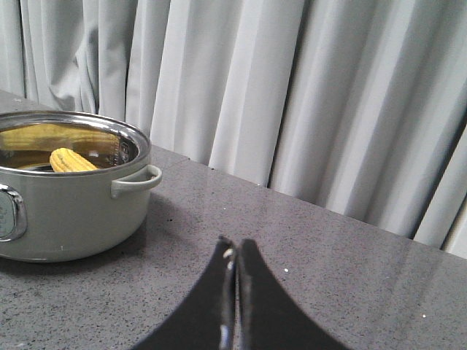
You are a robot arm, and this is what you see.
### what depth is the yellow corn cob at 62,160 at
0.517 m.

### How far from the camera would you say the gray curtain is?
0.700 m.

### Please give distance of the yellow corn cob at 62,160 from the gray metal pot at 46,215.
0.134 m.

